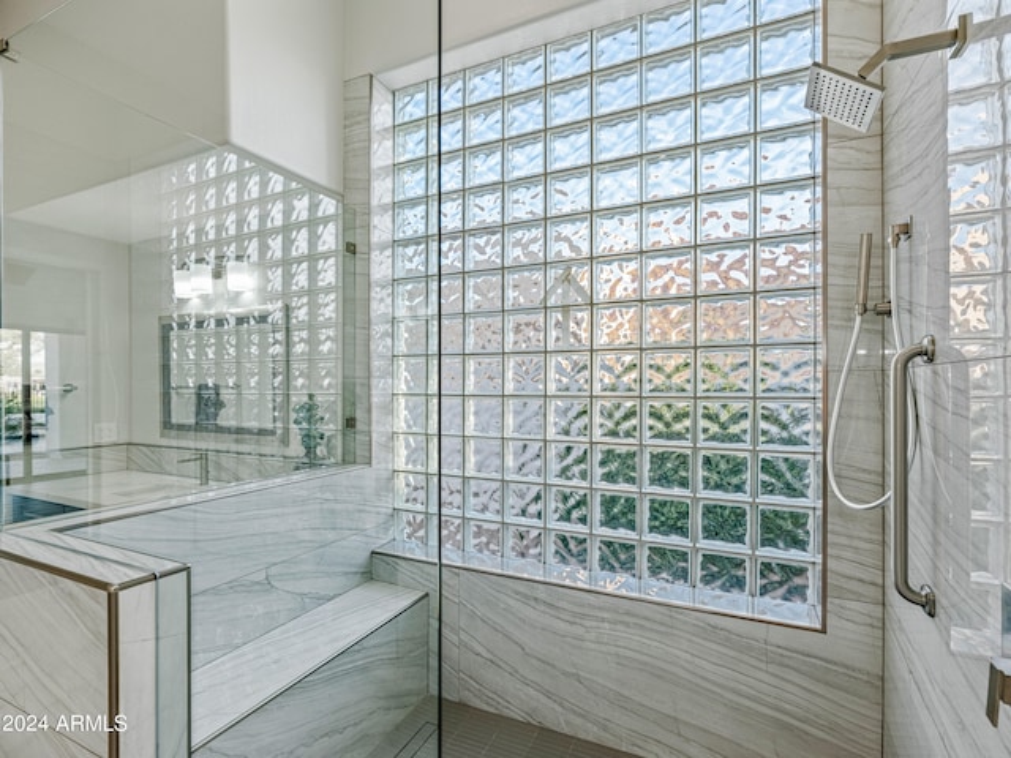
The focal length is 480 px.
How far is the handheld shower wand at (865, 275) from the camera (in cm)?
127.1
